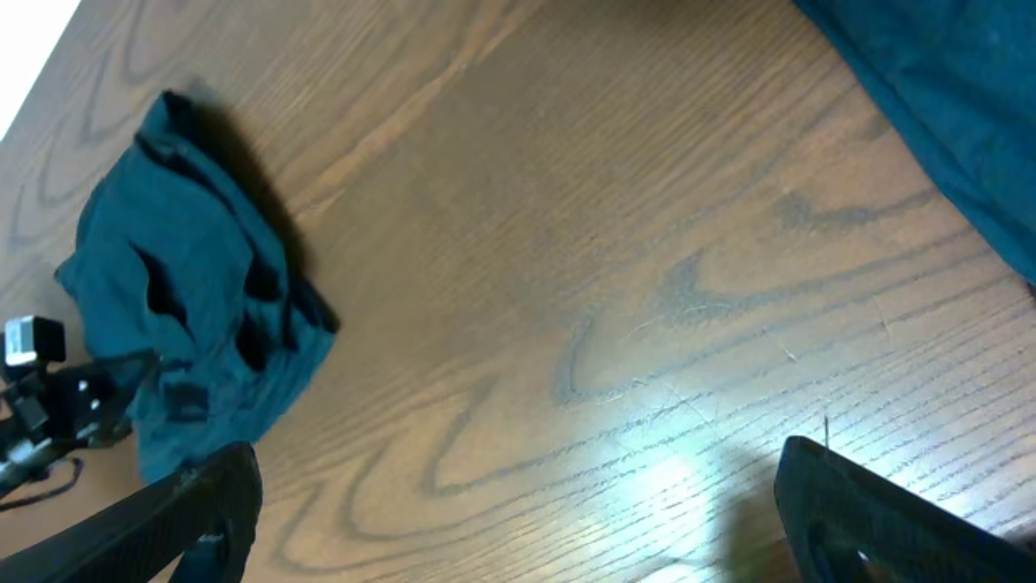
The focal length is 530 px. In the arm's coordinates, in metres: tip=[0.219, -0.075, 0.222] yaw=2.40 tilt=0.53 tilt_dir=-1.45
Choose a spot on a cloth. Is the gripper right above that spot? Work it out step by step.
Cloth: pixel (188, 292)
Spot straight below the gripper: (677, 315)
Error right in the image ~ -0.392 m
Error up in the image ~ 0.000 m
Image right, in the arm's axes = (cos(yaw), sin(yaw)) = (cos(2.40), sin(2.40)) = (-0.737, 0.675)
Image up, in the arm's axes = (-sin(yaw), cos(yaw)) = (-0.675, -0.737)
Move = error right * image right + error up * image up = -0.392 * (-0.737, 0.675) + 0.000 * (-0.675, -0.737) = (0.289, -0.265) m
New position = tip + move = (0.219, -0.075) + (0.289, -0.265) = (0.508, -0.340) m
Distance to move = sqrt(0.289**2 + (-0.265)**2) = 0.392 m
Lined up (within 0.02 m)? 0.392 >= 0.02, so no
